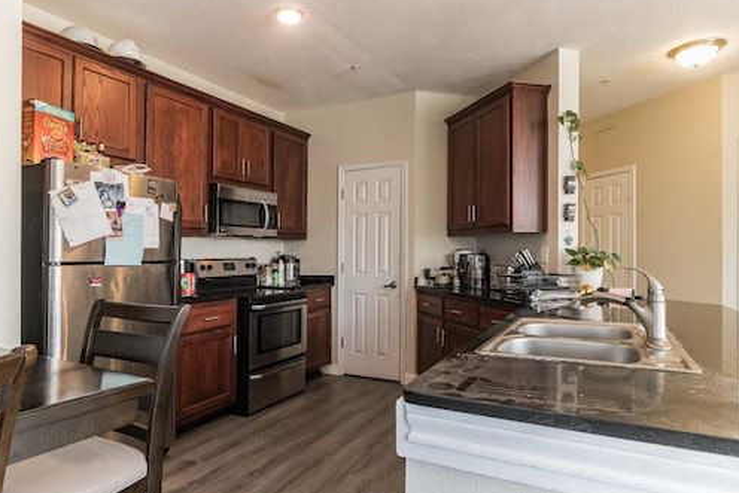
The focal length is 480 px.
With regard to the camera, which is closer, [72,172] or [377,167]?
[72,172]

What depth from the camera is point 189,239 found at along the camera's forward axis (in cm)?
379

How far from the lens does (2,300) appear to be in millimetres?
1970

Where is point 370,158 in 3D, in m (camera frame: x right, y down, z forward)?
(0.00, -0.82, 4.50)

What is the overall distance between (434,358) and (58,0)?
3447 mm

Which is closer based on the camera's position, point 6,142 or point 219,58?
point 6,142

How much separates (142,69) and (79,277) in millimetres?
1488

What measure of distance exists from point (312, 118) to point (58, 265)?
10.0 feet

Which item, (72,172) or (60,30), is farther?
(60,30)

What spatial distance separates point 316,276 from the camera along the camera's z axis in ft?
15.4

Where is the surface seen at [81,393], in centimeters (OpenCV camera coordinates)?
(-70, 36, 112)

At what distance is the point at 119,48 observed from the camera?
117 inches

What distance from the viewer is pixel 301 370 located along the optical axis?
153 inches

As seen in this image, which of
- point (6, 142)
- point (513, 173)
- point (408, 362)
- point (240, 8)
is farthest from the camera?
point (408, 362)

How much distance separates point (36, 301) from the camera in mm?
2208

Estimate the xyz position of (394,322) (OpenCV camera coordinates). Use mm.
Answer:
(223, 700, 4320)

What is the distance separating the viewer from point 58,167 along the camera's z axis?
2216 millimetres

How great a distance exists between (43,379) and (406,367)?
3301mm

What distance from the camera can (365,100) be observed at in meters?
4.54

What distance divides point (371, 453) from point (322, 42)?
106 inches

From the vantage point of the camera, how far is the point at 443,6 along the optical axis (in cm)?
286

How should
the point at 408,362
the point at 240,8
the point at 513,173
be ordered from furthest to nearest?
1. the point at 408,362
2. the point at 513,173
3. the point at 240,8

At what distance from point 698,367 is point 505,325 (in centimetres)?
74
